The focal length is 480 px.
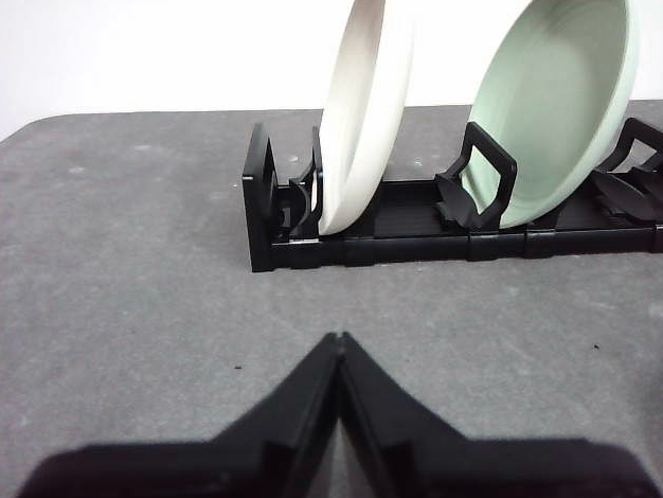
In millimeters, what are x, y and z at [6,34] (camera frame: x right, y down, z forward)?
(-443, -293, 662)

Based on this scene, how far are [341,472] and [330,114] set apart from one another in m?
0.31

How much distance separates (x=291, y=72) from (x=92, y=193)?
35.2cm

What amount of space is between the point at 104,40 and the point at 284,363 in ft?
1.97

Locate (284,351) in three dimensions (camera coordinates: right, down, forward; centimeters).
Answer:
(-2.9, 6.3, 29.5)

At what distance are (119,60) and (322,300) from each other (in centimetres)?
54.9

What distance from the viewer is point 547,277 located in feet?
1.17

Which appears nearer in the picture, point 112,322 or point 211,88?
point 112,322

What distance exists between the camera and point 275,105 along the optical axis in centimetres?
73.5

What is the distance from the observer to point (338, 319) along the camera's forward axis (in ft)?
1.05

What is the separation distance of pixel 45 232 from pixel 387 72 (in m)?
0.33

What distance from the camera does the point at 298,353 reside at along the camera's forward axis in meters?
0.29

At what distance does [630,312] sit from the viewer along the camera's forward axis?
321 millimetres

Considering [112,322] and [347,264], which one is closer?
[112,322]

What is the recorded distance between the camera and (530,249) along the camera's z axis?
37.4 centimetres

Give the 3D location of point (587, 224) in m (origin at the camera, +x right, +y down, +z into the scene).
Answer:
(0.219, -0.021, 0.412)

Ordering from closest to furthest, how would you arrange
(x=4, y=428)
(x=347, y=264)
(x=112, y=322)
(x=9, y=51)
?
(x=4, y=428), (x=112, y=322), (x=347, y=264), (x=9, y=51)

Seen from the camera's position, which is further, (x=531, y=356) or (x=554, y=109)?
(x=554, y=109)

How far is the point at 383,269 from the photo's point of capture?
0.37 metres

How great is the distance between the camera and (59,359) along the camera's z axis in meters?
0.29

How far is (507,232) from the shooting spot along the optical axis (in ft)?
1.21

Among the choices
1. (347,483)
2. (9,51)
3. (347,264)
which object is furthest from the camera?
(9,51)

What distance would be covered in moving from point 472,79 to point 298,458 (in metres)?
0.75
